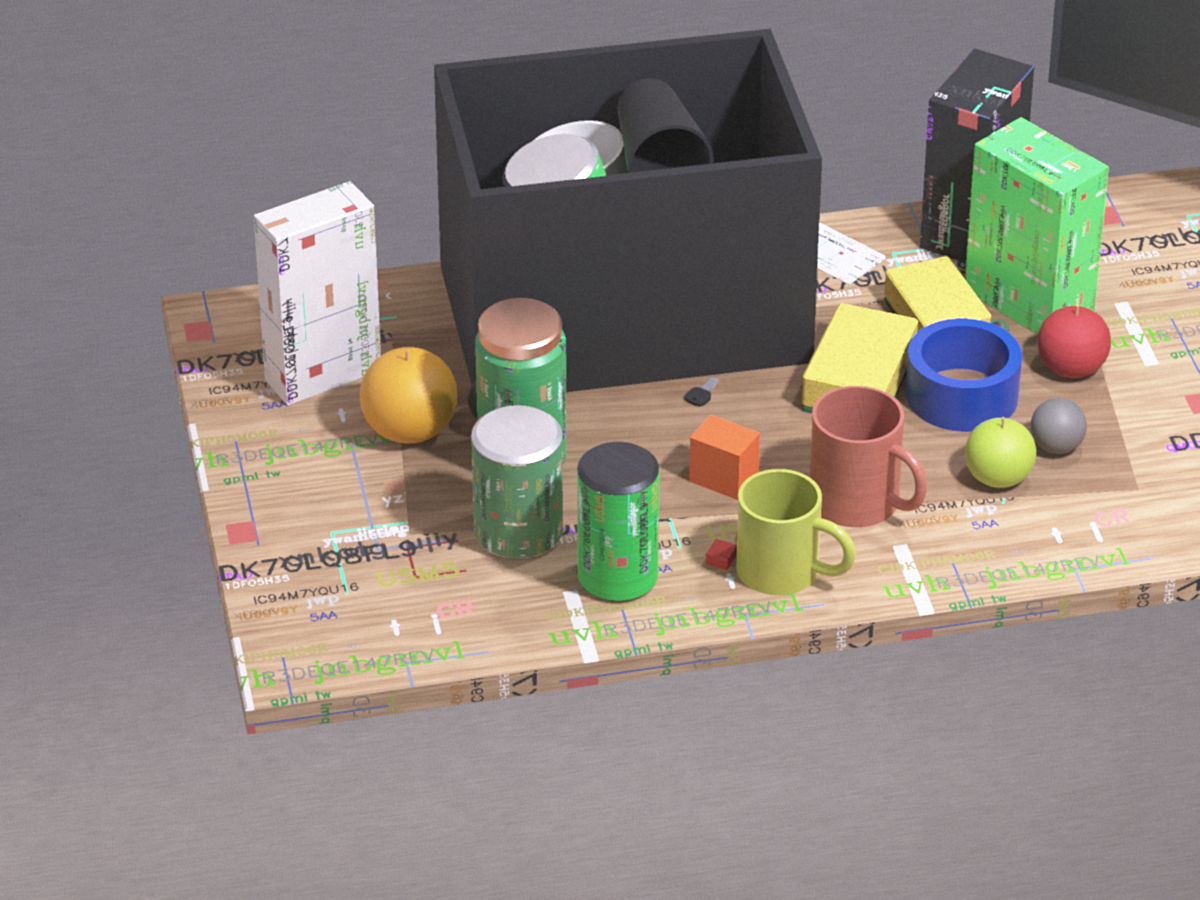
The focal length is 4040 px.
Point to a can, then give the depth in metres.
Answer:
(618,521), 3.242 metres

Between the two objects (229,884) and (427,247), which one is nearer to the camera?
(229,884)

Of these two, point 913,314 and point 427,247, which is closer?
point 913,314

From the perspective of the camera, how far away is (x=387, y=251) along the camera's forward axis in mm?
5041

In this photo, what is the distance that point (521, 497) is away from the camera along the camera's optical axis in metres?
3.295

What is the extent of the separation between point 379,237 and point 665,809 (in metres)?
1.073

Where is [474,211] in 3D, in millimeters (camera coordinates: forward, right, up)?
(3371, -105, 199)

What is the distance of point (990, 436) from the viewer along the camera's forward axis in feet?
11.097

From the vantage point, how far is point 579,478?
3242 mm

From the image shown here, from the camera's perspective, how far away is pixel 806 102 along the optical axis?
5291mm

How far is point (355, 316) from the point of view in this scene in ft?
11.427

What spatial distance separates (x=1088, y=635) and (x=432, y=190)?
3.715 feet

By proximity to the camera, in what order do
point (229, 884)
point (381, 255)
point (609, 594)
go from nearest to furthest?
point (609, 594) → point (229, 884) → point (381, 255)

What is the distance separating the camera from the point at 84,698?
4414mm

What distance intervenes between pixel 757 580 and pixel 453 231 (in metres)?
0.446

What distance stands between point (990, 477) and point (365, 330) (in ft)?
1.827

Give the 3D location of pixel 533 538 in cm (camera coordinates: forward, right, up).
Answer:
(332.6, -5.5, -7.3)

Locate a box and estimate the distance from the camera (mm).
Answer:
(955, 135), 3576 mm

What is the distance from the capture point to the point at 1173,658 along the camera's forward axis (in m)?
4.462
